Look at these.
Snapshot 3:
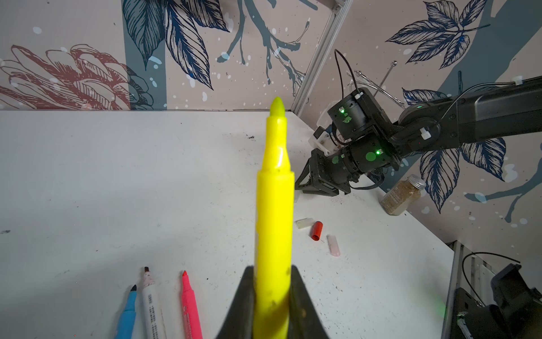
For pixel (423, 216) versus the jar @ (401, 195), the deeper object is pixel (423, 216).
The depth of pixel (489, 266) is 52.9 cm.
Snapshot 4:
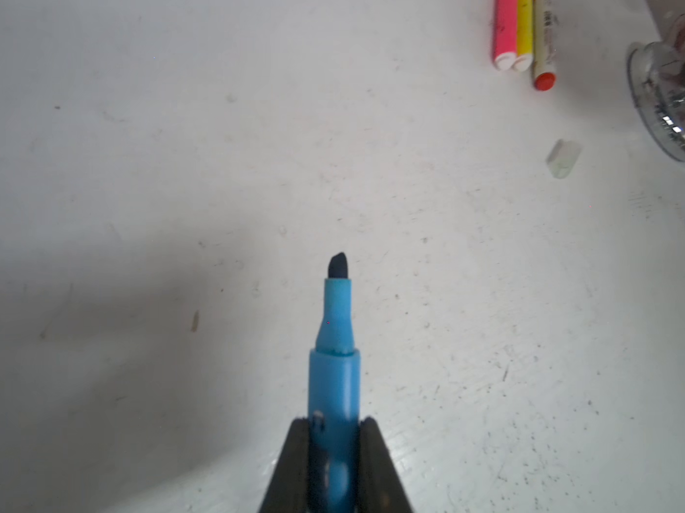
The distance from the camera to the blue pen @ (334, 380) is 8.7 cm.
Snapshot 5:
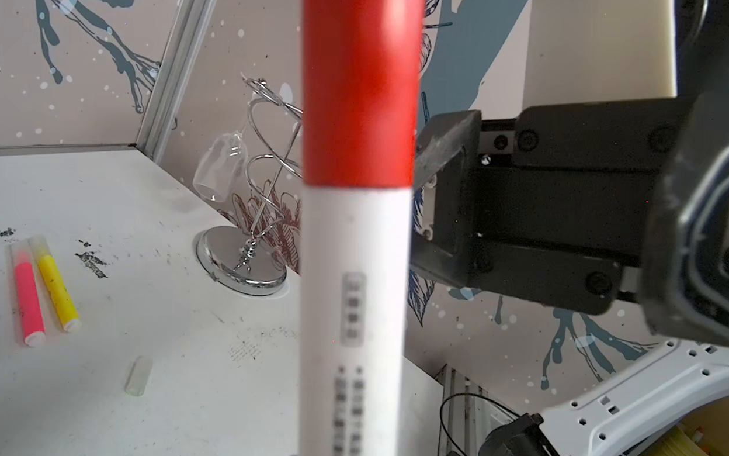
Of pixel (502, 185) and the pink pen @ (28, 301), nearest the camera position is pixel (502, 185).
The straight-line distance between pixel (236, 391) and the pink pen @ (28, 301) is 21.9 cm.
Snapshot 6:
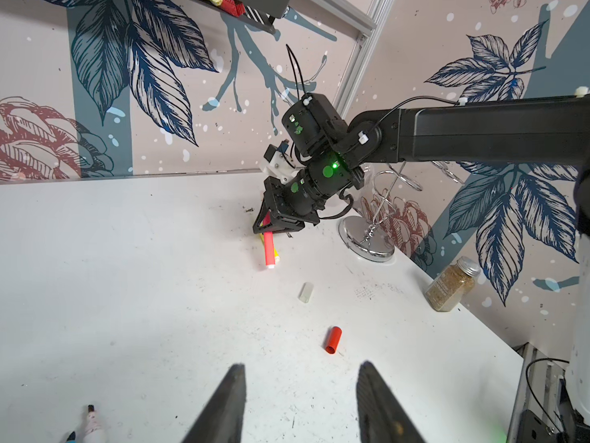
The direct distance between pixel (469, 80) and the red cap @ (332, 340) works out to 60.4 cm.
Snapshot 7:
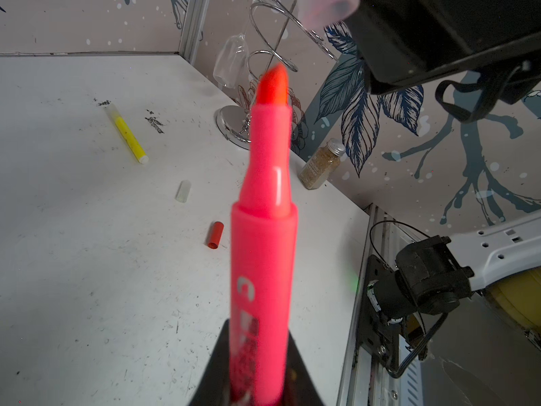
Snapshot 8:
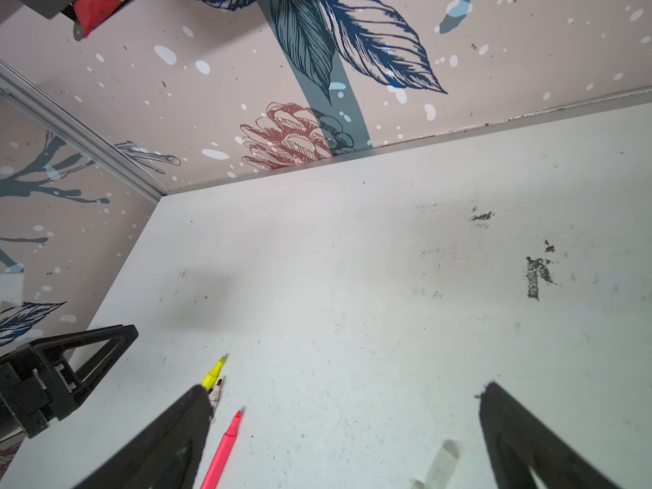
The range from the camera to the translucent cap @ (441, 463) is 25.2 cm.
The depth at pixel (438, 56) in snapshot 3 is 53.1 cm.
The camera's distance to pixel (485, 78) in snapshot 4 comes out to 27.1 cm.
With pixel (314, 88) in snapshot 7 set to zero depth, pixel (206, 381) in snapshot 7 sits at -55.4 cm.
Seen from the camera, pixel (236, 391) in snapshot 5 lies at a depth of 42.3 cm.
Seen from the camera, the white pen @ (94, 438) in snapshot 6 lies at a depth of 23.7 cm.
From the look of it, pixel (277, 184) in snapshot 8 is 57.3 cm from the camera.
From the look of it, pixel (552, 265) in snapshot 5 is 15.1 cm from the camera.
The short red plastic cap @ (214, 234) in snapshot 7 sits 33.5 cm from the camera.
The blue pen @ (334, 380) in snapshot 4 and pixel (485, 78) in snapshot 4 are 27.6 cm apart.
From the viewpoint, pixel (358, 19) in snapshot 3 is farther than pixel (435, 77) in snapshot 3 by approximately 12.3 cm.
